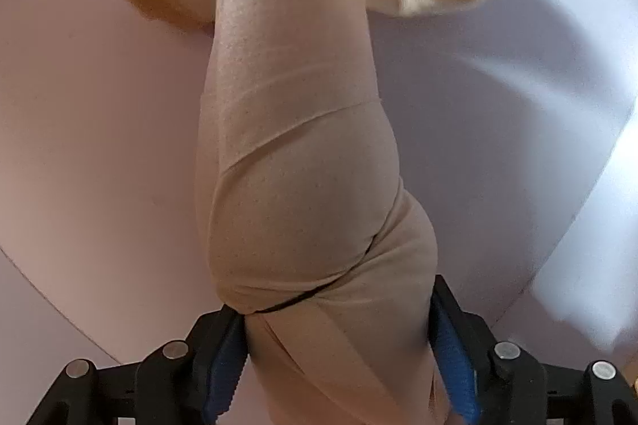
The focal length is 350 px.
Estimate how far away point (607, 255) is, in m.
0.126
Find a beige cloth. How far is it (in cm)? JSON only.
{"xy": [305, 201], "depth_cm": 8.0}
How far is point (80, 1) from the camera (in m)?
0.112
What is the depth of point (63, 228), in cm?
12.7
